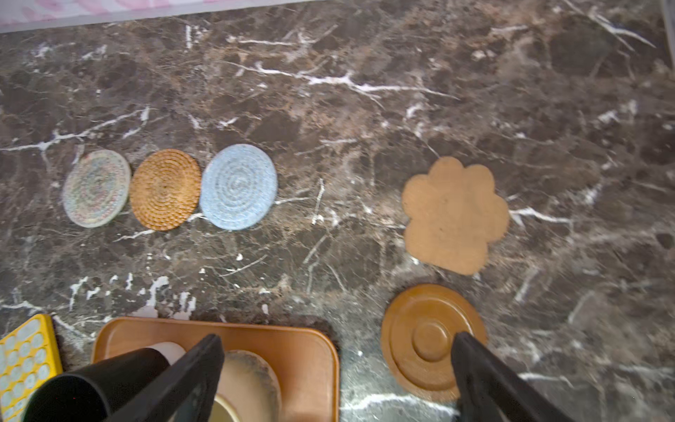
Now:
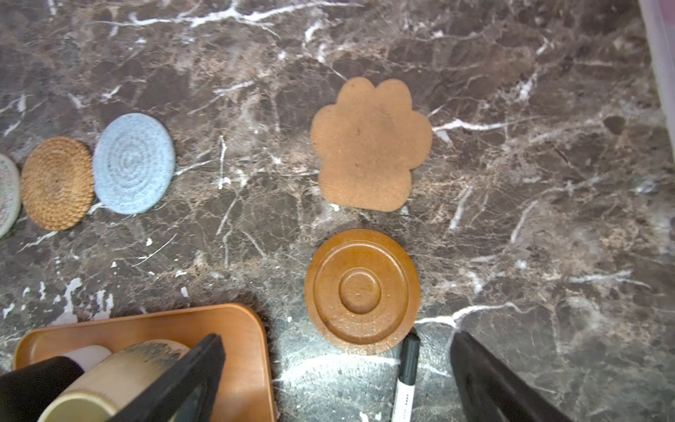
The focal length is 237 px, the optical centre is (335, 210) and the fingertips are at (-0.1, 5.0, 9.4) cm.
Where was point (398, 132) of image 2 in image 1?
[479, 208]
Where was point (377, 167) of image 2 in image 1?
[458, 235]
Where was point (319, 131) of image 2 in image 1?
[410, 194]
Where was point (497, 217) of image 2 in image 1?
[558, 298]
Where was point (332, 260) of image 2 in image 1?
[409, 308]
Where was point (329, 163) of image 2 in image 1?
[416, 222]
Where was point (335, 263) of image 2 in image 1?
[411, 311]
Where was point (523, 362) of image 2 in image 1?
out of view
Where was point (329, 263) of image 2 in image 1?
[407, 311]
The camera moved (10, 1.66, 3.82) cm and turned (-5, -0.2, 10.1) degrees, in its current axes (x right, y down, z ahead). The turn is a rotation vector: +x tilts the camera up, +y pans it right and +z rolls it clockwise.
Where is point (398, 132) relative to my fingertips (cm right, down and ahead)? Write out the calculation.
Match in image 1: (479, 208)
Lens distortion: small
Corrected for the turn = (479, 208) rotated by (5, 0.2, -10.1) degrees = (477, 162)
Shift in x = 477 − 398 = 79 px
Pixels from centre = 477 − 335 = 142 px
Depth = (focal length × move right − pixels from centre × move ahead) ÷ shift = (237 × 10 − 142 × 3.82) ÷ 79 = (2370 − 542.44) ÷ 79 = 1827.56 ÷ 79 = 23.1 cm
Right of the camera ≈ 6.1 cm
Down from the camera ≈ -7.2 cm
From the fingertips = (right, down, depth) − fingertips = (6.1, -7.2, 23.1) − (-0.1, 5.0, 9.4) = (6.2, -12.2, 13.7) cm
Between the fingers? no
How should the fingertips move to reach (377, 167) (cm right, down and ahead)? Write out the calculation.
Match in image 1: (458, 235)
Lens distortion: small
Corrected for the turn = (458, 235) rotated by (5, 0.2, -10.1) degrees = (460, 192)
Shift in x = 460 − 377 = 83 px
Pixels from centre = 460 − 335 = 125 px
Depth = (focal length × move right − pixels from centre × move ahead) ÷ shift = (237 × 10 − 125 × 3.82) ÷ 83 = (2370 − 477.5) ÷ 83 = 1892.5 ÷ 83 = 22.8 cm
Right of the camera ≈ 4.1 cm
Down from the camera ≈ -3.9 cm
From the fingertips = (right, down, depth) − fingertips = (4.1, -3.9, 22.8) − (-0.1, 5.0, 9.4) = (4.2, -8.9, 13.4) cm
Between the fingers? no
